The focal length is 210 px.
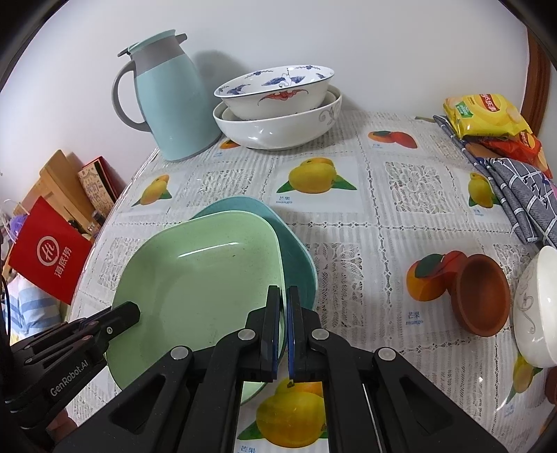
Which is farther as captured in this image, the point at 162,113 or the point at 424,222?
the point at 162,113

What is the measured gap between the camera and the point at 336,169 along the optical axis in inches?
9.71

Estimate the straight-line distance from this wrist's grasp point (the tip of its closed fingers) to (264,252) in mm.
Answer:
38

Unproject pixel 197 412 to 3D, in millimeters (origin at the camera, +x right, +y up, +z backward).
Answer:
(-23, -46, -40)

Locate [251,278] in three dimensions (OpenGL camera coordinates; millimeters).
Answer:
(-22, -29, -150)

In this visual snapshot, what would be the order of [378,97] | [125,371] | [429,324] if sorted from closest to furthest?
[125,371] → [429,324] → [378,97]

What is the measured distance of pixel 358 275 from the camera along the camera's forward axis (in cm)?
17.1

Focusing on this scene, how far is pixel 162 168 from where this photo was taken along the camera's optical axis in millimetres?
333

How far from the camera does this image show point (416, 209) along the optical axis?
0.200 metres

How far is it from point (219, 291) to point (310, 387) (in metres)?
0.098

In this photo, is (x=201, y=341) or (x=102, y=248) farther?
(x=102, y=248)

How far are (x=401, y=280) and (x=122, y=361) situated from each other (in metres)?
0.236

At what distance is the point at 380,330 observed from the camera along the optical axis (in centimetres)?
14.2

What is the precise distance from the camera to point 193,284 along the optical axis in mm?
160

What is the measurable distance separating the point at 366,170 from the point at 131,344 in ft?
0.991

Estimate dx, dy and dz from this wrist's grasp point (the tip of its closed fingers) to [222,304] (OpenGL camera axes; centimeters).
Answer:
(-4.4, -1.2, -1.7)

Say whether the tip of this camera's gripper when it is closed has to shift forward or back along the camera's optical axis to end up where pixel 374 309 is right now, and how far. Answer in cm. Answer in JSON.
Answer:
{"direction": "forward", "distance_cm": 2.4}

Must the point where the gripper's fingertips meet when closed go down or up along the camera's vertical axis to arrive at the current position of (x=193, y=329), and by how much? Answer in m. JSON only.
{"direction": "down", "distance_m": 0.032}

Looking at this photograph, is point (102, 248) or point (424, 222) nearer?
point (424, 222)

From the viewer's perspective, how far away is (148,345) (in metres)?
0.134

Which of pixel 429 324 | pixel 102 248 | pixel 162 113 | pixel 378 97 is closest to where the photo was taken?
pixel 429 324

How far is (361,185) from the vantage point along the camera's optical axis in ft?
0.748

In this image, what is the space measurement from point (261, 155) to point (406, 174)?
20.3cm

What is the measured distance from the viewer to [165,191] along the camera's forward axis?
0.933 ft

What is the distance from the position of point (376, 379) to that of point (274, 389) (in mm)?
103

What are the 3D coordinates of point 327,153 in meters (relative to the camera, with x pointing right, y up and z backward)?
(0.060, 0.115, -0.271)

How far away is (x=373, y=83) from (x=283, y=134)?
0.261m
